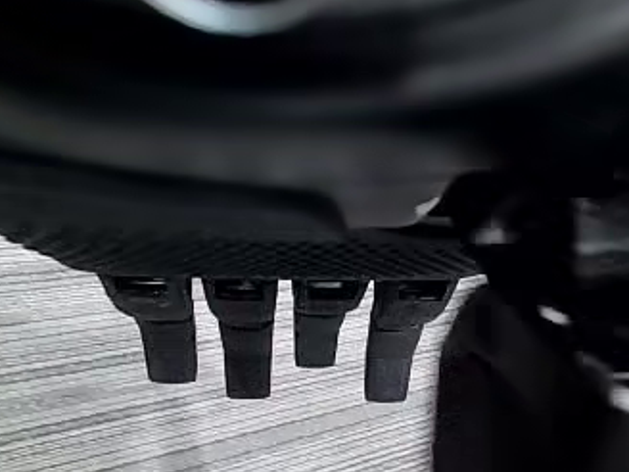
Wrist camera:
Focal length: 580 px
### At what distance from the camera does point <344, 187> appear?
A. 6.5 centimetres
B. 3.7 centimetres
A.

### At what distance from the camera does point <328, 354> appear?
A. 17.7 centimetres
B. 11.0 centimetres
A.

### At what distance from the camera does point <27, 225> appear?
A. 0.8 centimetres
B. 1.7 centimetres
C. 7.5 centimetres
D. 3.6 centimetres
C.

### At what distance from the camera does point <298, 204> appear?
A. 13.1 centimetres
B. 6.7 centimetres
B.

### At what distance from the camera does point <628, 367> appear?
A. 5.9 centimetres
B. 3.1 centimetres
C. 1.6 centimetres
A.

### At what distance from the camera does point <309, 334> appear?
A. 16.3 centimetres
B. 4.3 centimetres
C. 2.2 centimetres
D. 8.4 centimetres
A.

